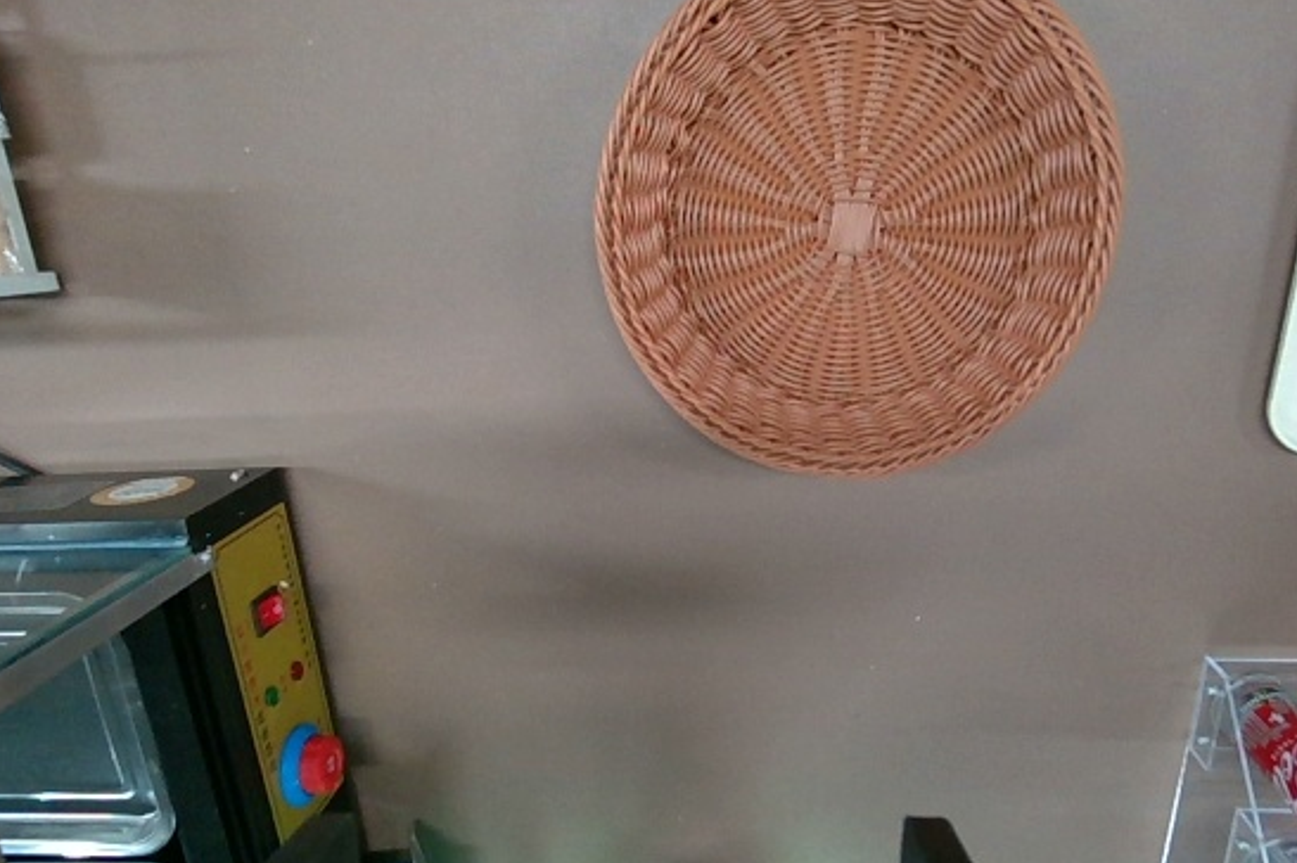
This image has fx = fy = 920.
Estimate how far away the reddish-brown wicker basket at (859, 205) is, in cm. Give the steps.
Actual size ≈ 29.1 cm
Edge pixels: (596, 214), (1117, 214)
Size in the image = 1117 - 596 = 521 px
Distance from the camera = focal length × actual size / size in the image = 920 × 29.1 / 521 = 51.4 cm
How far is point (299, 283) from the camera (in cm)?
59.9
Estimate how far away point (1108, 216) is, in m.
0.506
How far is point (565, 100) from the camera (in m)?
0.550
